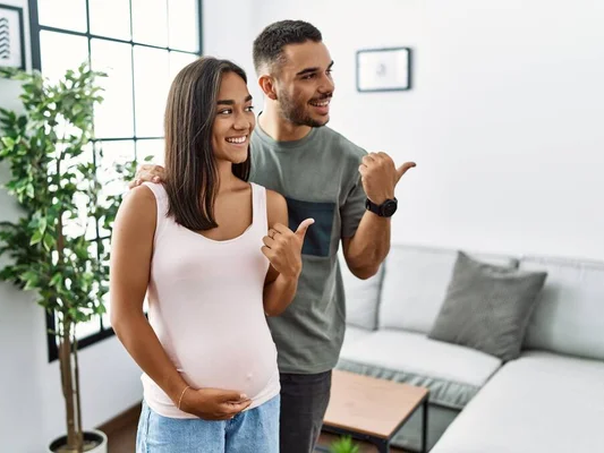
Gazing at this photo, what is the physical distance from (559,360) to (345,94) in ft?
5.87

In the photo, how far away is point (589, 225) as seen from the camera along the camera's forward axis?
128 inches

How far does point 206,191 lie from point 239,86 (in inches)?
8.3

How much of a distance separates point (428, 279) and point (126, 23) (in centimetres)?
193

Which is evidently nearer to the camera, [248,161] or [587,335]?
[248,161]

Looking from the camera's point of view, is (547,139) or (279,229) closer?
(279,229)

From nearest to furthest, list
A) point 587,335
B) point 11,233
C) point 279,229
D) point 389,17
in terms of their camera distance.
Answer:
point 279,229
point 11,233
point 587,335
point 389,17

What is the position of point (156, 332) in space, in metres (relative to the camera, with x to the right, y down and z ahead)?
(-0.27, 0.19, 1.24)

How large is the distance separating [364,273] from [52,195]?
1.39 meters

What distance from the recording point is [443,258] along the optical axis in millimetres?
3429

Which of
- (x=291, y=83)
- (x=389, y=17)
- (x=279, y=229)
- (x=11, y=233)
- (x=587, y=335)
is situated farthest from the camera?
(x=389, y=17)

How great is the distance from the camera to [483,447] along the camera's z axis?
217cm

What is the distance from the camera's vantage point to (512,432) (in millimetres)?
2263

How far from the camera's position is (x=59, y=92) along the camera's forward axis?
7.95 ft

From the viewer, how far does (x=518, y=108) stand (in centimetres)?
335

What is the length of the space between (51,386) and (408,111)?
7.27 ft

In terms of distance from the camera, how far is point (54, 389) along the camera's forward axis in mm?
2824

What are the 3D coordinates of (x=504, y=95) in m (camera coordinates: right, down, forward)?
(1.01, -0.65, 3.37)

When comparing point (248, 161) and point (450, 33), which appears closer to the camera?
point (248, 161)

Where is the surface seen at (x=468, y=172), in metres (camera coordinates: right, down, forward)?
(0.86, -0.28, 3.51)

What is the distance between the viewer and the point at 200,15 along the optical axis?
380cm

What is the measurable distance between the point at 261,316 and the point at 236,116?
383mm

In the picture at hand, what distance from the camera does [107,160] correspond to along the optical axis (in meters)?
3.08
